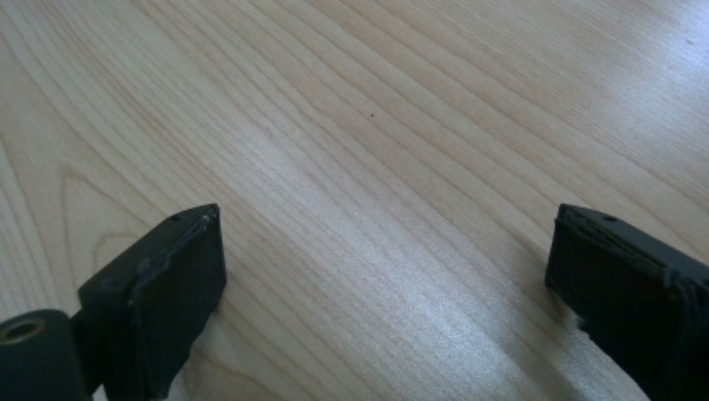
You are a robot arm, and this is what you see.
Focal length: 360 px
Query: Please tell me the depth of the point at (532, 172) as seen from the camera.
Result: roughly 5 inches
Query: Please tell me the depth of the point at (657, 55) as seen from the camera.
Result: roughly 5 inches
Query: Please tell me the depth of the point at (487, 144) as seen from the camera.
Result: roughly 5 inches
